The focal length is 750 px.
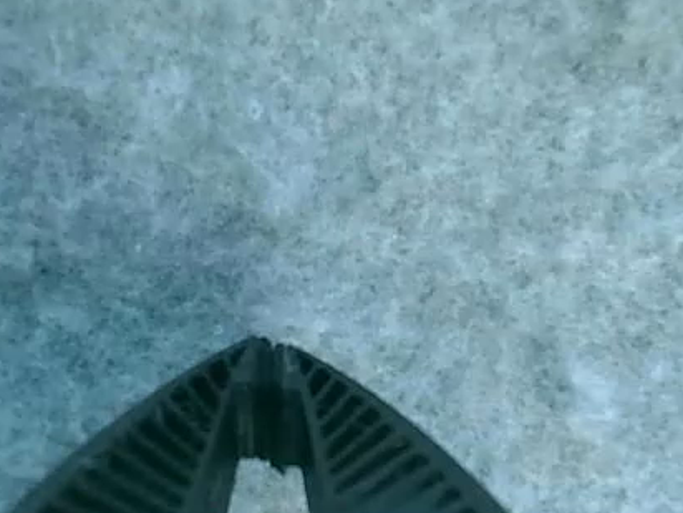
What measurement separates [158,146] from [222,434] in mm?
56

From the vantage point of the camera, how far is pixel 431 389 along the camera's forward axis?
0.137 metres

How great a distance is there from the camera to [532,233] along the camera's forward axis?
143 mm

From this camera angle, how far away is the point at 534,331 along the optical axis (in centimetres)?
14.1

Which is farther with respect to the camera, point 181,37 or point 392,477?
point 181,37

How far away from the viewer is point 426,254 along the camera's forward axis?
13.9 centimetres

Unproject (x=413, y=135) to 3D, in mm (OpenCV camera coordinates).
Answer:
(14, -23, 141)

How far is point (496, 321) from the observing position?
0.140 metres

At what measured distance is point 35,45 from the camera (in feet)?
0.435

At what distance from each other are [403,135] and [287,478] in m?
0.066

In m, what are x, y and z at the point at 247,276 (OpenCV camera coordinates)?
(-0.017, 0.004, 0.134)

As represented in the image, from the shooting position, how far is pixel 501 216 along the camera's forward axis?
0.466 ft

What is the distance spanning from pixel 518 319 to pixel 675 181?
0.042m

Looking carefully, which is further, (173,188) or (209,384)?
(173,188)

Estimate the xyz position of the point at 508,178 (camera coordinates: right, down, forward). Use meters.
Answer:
(0.032, -0.015, 0.143)

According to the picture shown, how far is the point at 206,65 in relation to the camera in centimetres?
13.6

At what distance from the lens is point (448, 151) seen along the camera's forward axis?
0.464ft

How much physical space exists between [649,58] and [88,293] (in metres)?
0.116

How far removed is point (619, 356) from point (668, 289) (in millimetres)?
16

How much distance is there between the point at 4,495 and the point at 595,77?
5.19 inches

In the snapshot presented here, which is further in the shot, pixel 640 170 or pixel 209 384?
pixel 640 170
